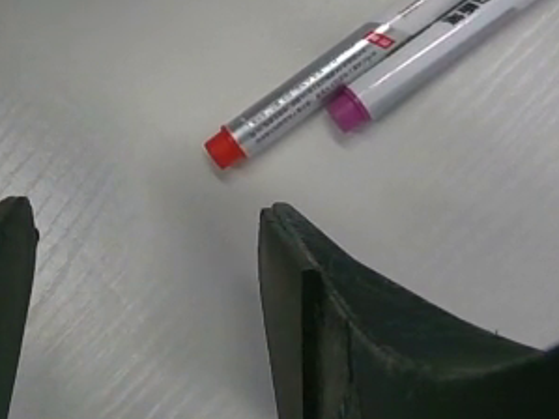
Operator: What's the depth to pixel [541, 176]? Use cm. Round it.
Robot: 20
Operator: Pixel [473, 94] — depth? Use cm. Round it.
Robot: 20
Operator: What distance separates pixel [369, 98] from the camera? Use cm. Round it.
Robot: 19
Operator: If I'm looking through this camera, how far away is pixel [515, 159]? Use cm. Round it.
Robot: 20
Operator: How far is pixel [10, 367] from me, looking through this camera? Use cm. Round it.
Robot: 12
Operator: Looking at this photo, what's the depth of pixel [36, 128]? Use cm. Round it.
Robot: 19
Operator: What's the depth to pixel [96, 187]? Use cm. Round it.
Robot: 20
